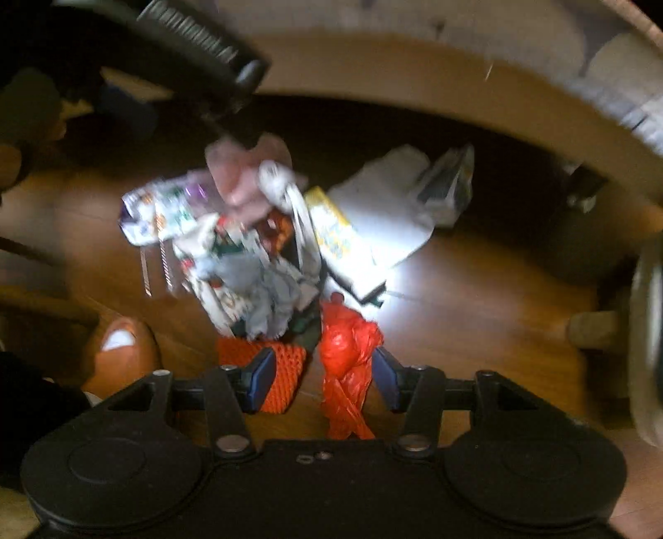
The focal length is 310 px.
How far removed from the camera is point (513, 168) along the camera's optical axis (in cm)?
35.9

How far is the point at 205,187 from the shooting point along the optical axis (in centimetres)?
35.5

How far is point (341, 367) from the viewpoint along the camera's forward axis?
0.971 feet

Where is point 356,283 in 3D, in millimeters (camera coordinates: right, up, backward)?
(31, -1, -329)

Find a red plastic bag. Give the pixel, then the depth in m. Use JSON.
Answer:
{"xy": [346, 353], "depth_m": 0.296}

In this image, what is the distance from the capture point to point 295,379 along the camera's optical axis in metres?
0.331

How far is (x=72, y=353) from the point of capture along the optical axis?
414 mm

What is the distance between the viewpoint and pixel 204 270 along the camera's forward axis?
1.110 feet

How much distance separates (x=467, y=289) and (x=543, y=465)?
1.088ft

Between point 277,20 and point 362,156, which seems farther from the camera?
point 362,156

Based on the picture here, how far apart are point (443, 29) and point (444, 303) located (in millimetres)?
290

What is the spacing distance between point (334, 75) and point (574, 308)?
406 mm

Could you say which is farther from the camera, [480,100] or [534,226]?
[534,226]

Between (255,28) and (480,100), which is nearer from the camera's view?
(255,28)

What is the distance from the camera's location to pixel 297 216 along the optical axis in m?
0.320

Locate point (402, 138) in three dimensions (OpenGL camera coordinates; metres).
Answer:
(0.105, 0.200, -0.386)

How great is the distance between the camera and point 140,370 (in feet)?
1.117

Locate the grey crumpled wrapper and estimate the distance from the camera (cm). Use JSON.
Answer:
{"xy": [257, 290], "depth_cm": 32.3}

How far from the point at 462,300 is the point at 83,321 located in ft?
1.811
